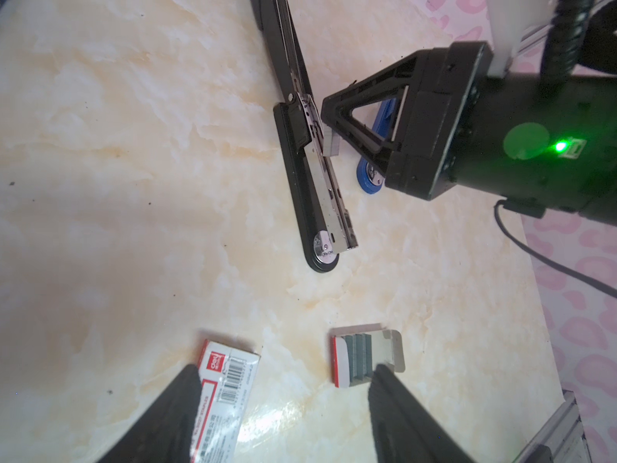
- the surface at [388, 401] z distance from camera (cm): 8.0
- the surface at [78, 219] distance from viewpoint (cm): 13.9
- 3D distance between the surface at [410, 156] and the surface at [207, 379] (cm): 16.8
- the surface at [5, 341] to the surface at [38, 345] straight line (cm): 1.3
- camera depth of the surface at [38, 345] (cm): 12.0
